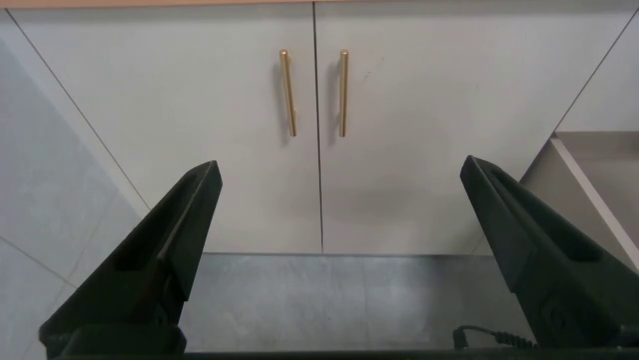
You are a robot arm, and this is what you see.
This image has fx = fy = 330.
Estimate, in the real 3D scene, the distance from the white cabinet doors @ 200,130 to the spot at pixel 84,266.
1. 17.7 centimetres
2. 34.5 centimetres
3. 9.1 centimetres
2. 34.5 centimetres
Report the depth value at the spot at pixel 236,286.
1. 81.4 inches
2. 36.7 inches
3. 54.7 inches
2. 36.7 inches
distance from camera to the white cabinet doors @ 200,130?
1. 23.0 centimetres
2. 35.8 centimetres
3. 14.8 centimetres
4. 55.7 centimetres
4. 55.7 centimetres
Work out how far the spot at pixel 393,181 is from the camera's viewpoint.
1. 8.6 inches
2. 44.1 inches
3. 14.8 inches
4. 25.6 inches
4. 25.6 inches
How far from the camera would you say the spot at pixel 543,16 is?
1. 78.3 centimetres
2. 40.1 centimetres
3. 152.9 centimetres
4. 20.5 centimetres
2. 40.1 centimetres
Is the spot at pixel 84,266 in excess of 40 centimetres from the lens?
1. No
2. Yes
2. Yes
